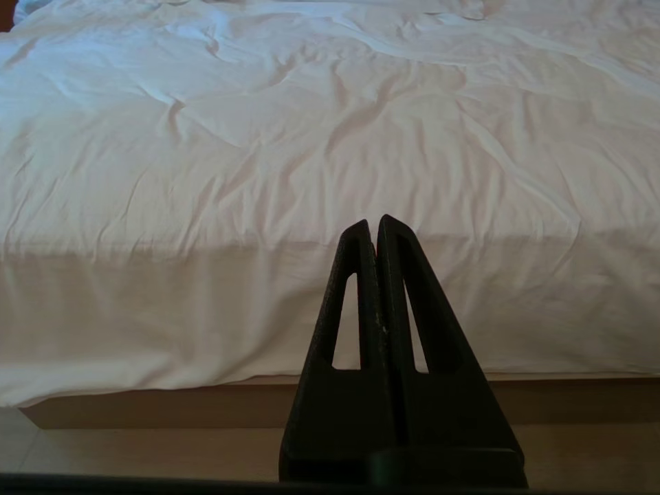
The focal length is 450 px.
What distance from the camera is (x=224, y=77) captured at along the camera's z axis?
2.426ft

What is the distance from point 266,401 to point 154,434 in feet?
0.874

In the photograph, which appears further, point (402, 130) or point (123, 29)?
point (123, 29)

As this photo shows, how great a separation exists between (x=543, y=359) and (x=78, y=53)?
3.103 feet

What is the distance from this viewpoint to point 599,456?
80.6 centimetres

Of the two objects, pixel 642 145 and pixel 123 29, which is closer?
pixel 642 145

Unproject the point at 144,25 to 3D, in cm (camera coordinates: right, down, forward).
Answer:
(-39.9, -47.5, 95.7)

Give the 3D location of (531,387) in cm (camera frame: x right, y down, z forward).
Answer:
(36.4, 25.4, 79.8)

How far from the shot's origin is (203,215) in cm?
49.2

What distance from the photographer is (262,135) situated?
0.584 meters

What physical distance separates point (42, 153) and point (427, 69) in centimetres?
58.2

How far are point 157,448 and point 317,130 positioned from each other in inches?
27.15

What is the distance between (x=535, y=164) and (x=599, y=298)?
169mm

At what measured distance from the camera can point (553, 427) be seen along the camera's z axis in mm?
845

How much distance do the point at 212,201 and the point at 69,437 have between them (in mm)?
700

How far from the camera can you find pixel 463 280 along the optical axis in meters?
0.491

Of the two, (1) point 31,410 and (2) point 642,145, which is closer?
(2) point 642,145

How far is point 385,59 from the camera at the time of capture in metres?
0.782

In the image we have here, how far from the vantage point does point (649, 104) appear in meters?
0.613

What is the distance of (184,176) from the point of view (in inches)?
20.76

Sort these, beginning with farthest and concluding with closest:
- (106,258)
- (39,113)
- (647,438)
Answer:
(647,438), (39,113), (106,258)

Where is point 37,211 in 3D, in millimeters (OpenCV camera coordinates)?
(-334, -41, 508)

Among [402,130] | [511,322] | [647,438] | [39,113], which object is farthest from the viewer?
[647,438]
